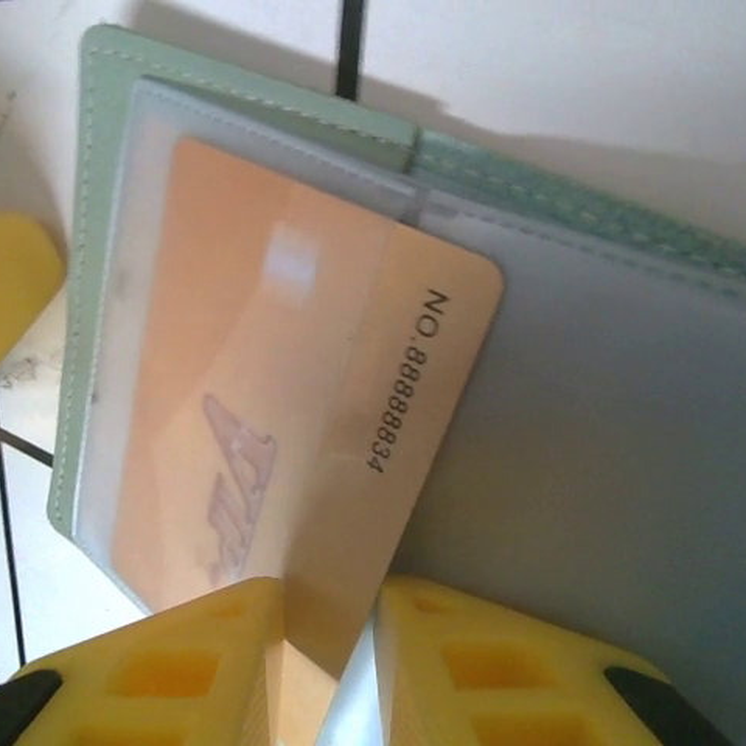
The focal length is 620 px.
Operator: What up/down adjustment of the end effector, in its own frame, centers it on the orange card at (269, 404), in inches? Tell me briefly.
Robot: Shift 1.2 inches up.
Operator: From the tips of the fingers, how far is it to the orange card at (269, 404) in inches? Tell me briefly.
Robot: 1.3 inches.
